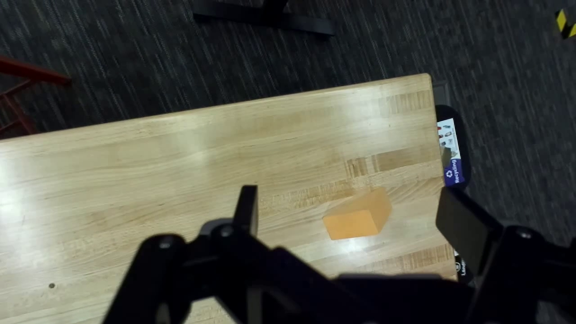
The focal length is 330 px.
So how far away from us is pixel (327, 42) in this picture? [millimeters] 1437 millimeters.
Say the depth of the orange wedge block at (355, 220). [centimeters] 45.5 centimeters.
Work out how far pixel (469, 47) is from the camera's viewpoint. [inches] 63.0 inches.
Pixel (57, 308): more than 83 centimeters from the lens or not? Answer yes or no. No.
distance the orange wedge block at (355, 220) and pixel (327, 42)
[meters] 1.154 meters.
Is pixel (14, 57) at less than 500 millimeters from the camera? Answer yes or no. No.
